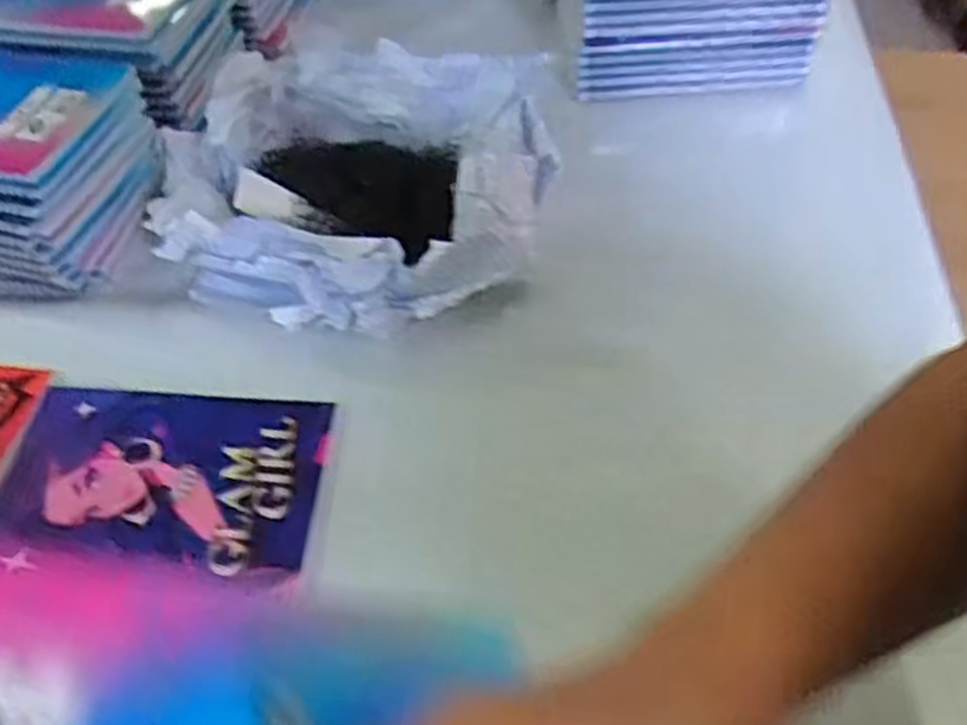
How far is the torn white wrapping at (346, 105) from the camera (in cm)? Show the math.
Endpoints: (163, 170), (557, 170)
True size ≈ 29.0 cm
Apparent size = 557 − 163 = 394 px
Focal length ≈ 940 px
Distance from the camera = focal length × true size / apparent size = 940 × 29.0 / 394 = 69.2 cm
